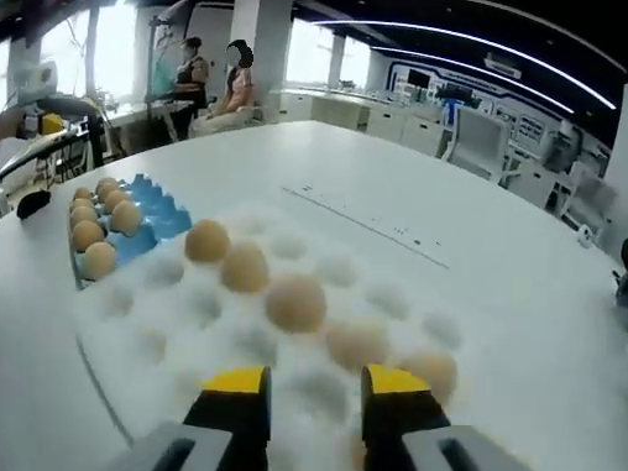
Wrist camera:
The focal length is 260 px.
> How far is the white tray located at [165, 313] from me, looking through this camera?
a. 18.3 in
b. 10.7 in
c. 3.7 in
d. 6.3 in
d
> Distance from the point at [114, 249] to the blue tray located at [161, 218]?
a. 4.6 in
b. 3.2 in
c. 2.2 in
b
> Find the depth of the blue tray located at [161, 218].
a. 4.9 in
b. 10.6 in
c. 22.9 in
d. 2.3 in
b
> Measure how much further back the point at [492, 172] is relative to the point at [283, 229].
a. 45.3 in
b. 23.9 in
a
> Checking: how far is the point at [406, 40] from my camera right now?
a. 198.1 in
b. 348.1 in
a
> The point at [244, 380]: less than 3 in from camera?
a. No
b. Yes
a
> Distance of the point at [114, 249] from the lens?
a. 2.4 in
b. 4.3 in
c. 1.3 in
d. 7.7 in
d
> At what distance from the camera does the point at [317, 38] appear?
a. 96.8 in
b. 191.8 in
b
